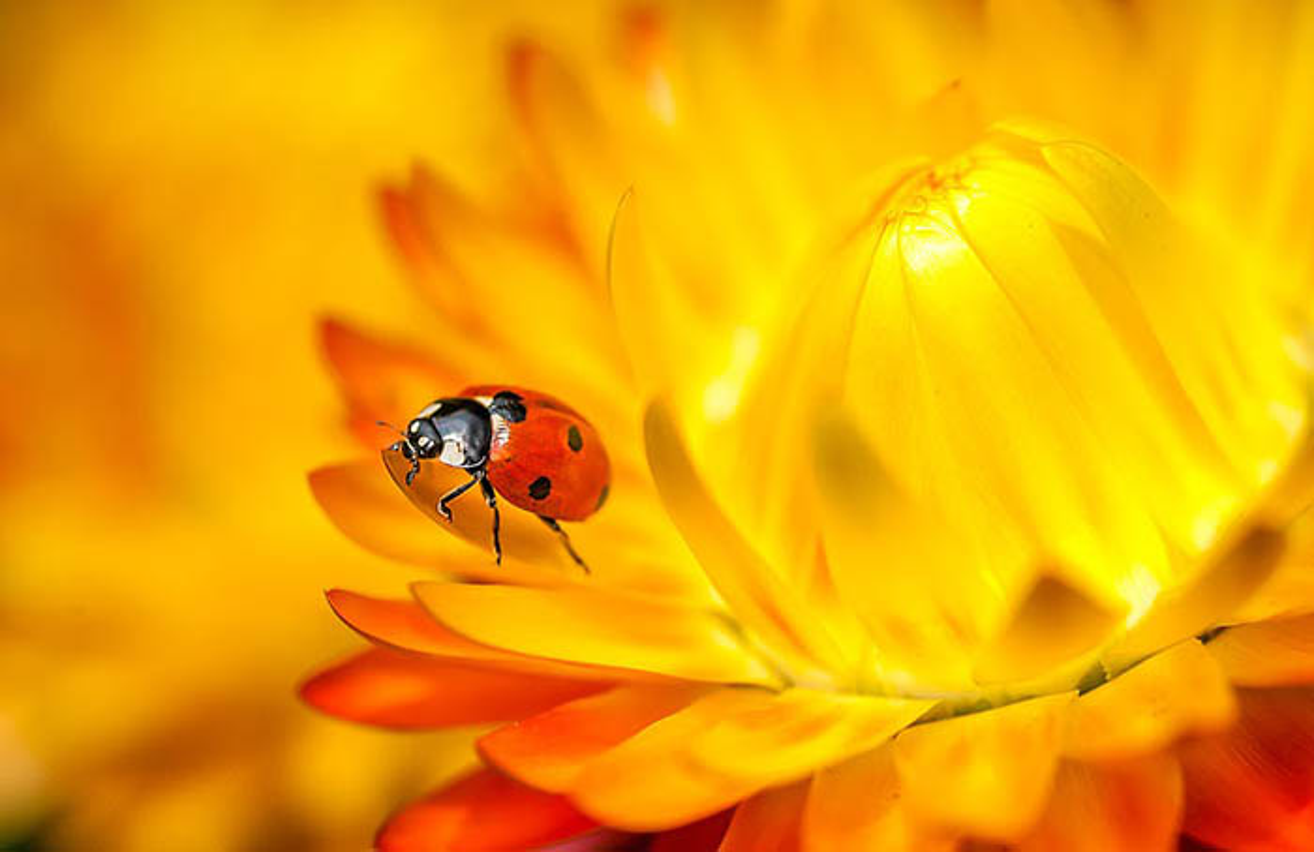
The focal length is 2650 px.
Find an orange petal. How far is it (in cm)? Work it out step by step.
Position in the image: (597, 629)
Edge pixels: (417, 595), (774, 674)
Apparent size = √((774 - 417)² + (674 - 595)²) = 366 px
Physical size ≈ 1.1 cm
Depth = focal length · physical size / apparent size = 2650 · 1.1 / 366 = 8.0 cm
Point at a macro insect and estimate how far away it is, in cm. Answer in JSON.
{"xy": [513, 455], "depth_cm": 8.1}
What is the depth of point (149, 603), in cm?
9.5
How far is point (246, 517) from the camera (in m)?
0.10
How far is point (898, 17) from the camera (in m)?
0.10
